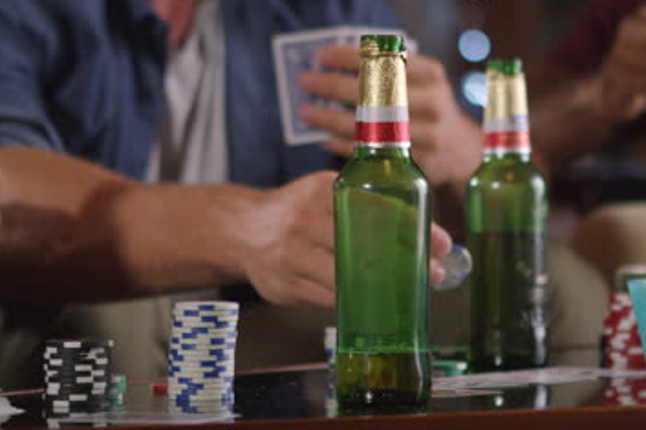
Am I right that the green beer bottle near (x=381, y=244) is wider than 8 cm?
no
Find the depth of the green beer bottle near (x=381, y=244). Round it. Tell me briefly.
I'd say 110 cm.
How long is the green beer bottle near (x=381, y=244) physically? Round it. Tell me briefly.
It comes to about 23 cm.
